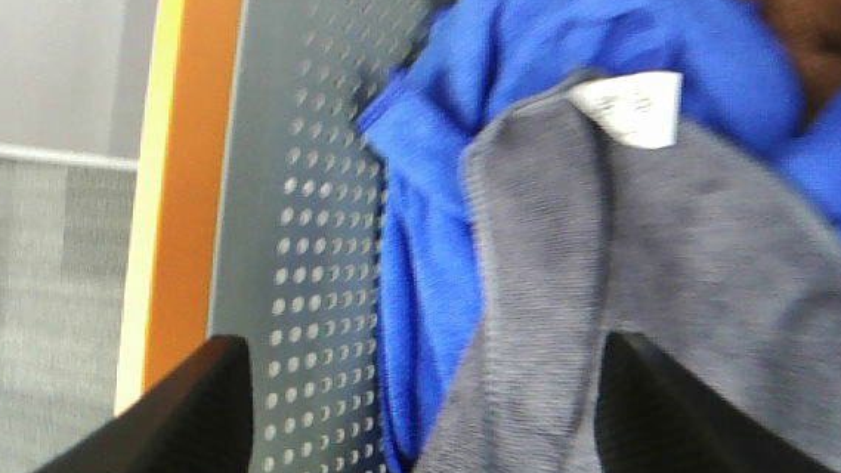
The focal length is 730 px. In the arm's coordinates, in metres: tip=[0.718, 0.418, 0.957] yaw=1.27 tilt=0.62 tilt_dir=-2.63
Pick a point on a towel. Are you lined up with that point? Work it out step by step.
Towel: at (661, 317)
Going straight down, the gripper lands at: (607, 308)
Offset right in the picture ≈ 0.018 m
Offset up in the picture ≈ -0.001 m
Picture right, in the arm's axes = (cos(yaw), sin(yaw)) = (cos(1.27), sin(1.27)) = (0.296, 0.955)
Picture up, in the arm's axes = (-sin(yaw), cos(yaw)) = (-0.955, 0.296)
Move = offset right * picture right + offset up * picture up = 0.018 * (0.296, 0.955) + (-0.001) * (-0.955, 0.296) = (0.006, 0.017) m
New position = tip + move = (0.718, 0.418) + (0.006, 0.017) = (0.724, 0.435) m
Length of the move = sqrt(0.006^2 + 0.017^2) = 0.018 m
Lined up (within 0.02 m)? 0.018 < 0.02, so yes
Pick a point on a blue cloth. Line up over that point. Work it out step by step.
Blue cloth: at (575, 36)
Going straight down, the gripper lands at: (607, 308)
Offset right in the picture ≈ -0.014 m
Offset up in the picture ≈ 0.098 m
Picture right, in the arm's axes = (cos(yaw), sin(yaw)) = (cos(1.27), sin(1.27)) = (0.296, 0.955)
Picture up, in the arm's axes = (-sin(yaw), cos(yaw)) = (-0.955, 0.296)
Move = offset right * picture right + offset up * picture up = -0.014 * (0.296, 0.955) + 0.098 * (-0.955, 0.296) = (-0.098, 0.016) m
New position = tip + move = (0.718, 0.418) + (-0.098, 0.016) = (0.620, 0.434) m
Length of the move = sqrt((-0.098)^2 + 0.016^2) = 0.099 m
Lined up before the move (within 0.02 m)? 0.099 >= 0.02, so no
